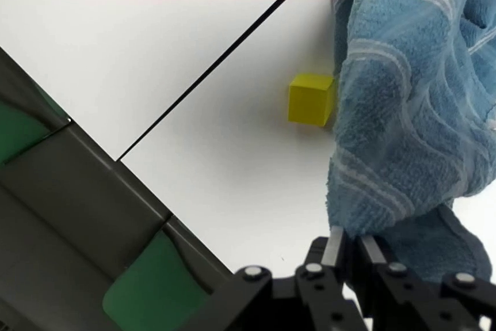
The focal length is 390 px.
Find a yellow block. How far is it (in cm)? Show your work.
Location: (311, 99)
Endpoints: (309, 125), (313, 74)
Size in the image = sqrt((313 - 309)^2 + (125 - 74)^2) = 51 px
Physical size: about 6.5 cm
Distance = focal length * physical size / size in the image = 390 * 6.5 / 51 = 49.7 cm
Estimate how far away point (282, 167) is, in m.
0.616
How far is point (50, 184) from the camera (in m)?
1.322
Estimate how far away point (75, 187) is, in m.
1.291
